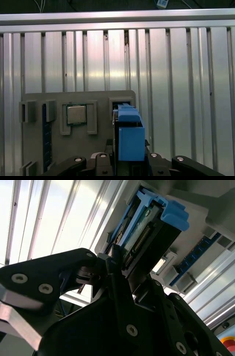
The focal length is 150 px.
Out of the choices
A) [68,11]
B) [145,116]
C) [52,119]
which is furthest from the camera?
[68,11]

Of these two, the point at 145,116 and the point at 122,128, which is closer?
the point at 122,128

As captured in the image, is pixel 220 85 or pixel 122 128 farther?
pixel 220 85

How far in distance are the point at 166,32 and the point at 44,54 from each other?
0.24 meters

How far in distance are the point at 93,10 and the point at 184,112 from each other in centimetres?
111.6

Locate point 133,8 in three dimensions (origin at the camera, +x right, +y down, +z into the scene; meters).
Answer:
(0.134, -0.635, 1.126)

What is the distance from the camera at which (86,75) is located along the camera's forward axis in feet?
0.92

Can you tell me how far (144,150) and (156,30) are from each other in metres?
0.24

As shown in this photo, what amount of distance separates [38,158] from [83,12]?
28.5 centimetres

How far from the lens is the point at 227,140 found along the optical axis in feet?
0.90

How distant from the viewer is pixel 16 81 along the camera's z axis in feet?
0.90

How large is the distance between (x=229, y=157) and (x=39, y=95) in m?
0.38

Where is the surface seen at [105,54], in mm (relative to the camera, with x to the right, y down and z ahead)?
(-21, -68, 281)

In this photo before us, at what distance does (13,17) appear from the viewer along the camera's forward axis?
27.8cm

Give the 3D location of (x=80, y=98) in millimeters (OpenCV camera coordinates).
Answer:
(-66, 15, 265)

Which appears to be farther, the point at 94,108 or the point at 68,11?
the point at 68,11

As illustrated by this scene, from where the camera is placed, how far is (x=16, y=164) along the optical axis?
0.27m

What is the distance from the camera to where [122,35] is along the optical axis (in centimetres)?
28.0

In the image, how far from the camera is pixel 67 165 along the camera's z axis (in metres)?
0.10

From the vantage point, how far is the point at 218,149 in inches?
10.79

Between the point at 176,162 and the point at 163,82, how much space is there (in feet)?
0.62

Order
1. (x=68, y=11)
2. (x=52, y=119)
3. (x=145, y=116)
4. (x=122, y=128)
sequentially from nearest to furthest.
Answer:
(x=122, y=128)
(x=52, y=119)
(x=145, y=116)
(x=68, y=11)

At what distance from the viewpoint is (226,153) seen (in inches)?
10.78
